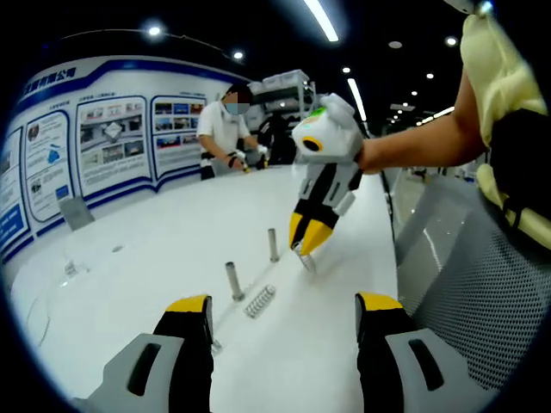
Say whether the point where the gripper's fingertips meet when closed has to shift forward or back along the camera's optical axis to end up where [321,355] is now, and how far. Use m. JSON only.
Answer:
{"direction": "forward", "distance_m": 0.022}

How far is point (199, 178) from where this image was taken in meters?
2.492

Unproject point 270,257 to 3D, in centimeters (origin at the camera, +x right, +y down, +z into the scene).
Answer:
(-1.6, 7.9, 30.5)

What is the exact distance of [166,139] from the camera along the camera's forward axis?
74.10 inches

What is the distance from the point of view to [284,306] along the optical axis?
20.9 centimetres

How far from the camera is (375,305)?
0.265ft

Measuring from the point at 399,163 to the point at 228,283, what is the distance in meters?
0.330

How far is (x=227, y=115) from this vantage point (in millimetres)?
1239

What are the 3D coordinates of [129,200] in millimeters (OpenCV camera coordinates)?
(-1751, -135, 1584)

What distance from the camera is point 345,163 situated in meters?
0.217

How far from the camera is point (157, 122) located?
168.9cm

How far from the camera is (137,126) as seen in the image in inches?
57.83

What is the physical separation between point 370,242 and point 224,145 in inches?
50.62

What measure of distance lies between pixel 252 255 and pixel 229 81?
3.334m

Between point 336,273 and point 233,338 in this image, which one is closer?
point 233,338

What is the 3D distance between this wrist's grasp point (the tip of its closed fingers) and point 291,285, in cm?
14.0

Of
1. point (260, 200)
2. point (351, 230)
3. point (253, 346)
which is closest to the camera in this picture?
point (253, 346)

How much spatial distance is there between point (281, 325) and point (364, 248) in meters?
0.219

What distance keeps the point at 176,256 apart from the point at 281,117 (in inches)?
95.76

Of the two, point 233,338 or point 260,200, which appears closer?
point 233,338

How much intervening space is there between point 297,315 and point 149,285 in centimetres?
24.8

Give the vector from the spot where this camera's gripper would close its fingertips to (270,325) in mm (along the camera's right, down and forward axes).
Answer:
(-14, 74, 66)

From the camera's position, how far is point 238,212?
554mm

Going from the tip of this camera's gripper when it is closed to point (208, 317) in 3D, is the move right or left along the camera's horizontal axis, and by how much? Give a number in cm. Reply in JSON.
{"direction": "left", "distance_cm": 4.5}

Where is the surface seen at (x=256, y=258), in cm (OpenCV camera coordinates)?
(-4.1, 8.3, 31.5)

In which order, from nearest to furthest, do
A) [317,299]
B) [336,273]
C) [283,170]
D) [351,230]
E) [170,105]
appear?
[317,299], [336,273], [351,230], [283,170], [170,105]
